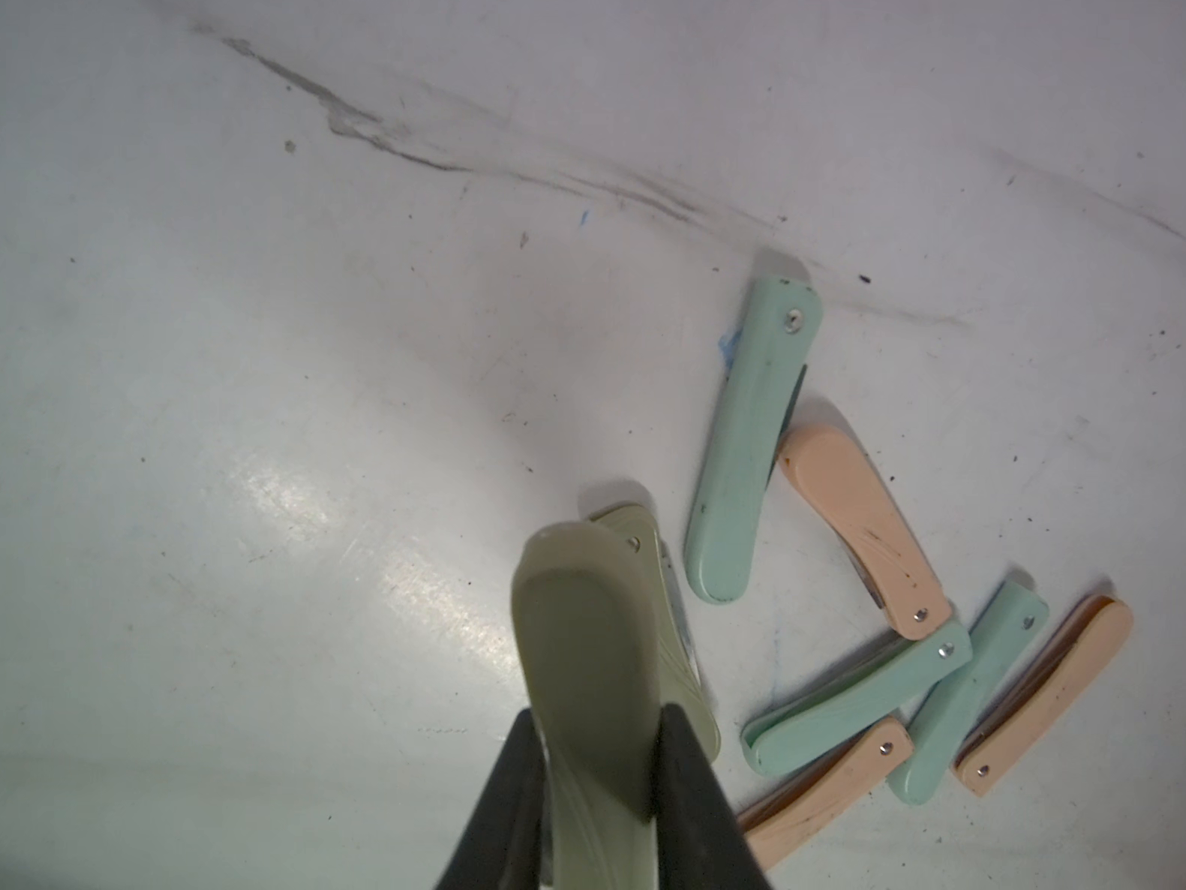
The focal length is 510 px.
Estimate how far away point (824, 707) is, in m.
0.189
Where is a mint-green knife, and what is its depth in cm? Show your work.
Position in the image: (785, 310)
Edge pixels: (703, 599), (792, 280)
Span in pixels = √((792 − 703)² + (599 − 280)²) = 331 px
Physical span ≈ 9.4 cm
Depth = focal length × physical span ÷ span in pixels = 510 × 9.4 ÷ 331 = 14.5 cm
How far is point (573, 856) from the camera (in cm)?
8.6
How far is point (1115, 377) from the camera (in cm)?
18.9
